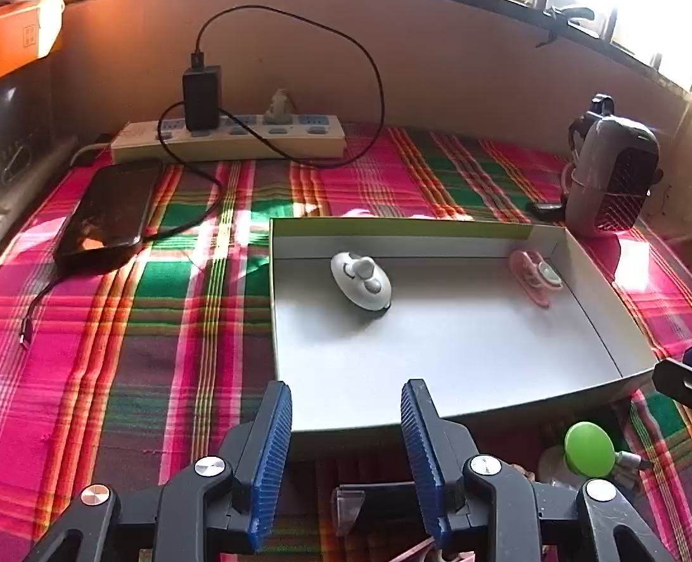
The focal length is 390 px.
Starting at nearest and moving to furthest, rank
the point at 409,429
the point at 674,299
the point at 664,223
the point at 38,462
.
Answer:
1. the point at 409,429
2. the point at 38,462
3. the point at 674,299
4. the point at 664,223

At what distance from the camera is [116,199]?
0.958 ft

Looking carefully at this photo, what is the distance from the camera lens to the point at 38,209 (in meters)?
0.296

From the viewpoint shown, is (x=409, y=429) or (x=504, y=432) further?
(x=504, y=432)

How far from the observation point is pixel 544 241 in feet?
0.976

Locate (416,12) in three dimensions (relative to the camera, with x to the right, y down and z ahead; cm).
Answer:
(9.0, -34.3, 40.7)

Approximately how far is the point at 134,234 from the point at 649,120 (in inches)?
31.73

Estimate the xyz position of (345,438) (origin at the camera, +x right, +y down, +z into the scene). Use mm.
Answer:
(0, 66, 155)

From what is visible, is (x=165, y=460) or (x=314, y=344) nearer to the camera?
(x=165, y=460)

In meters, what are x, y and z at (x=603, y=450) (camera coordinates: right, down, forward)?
(0.131, 0.085, 0.152)

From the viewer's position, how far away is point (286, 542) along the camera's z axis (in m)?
0.140

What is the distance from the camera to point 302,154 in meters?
0.394

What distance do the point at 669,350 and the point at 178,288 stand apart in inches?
15.66

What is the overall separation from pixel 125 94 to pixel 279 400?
50.5 centimetres

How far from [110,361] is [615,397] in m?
0.315

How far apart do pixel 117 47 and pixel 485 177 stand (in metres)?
0.497

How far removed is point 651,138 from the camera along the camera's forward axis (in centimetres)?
29.5

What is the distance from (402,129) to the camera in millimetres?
506

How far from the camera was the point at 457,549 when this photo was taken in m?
0.062

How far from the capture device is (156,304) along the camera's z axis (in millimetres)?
228

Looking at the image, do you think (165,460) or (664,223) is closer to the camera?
(165,460)

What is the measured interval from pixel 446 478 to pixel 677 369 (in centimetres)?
16.0

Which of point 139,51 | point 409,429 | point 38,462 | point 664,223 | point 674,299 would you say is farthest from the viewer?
point 664,223
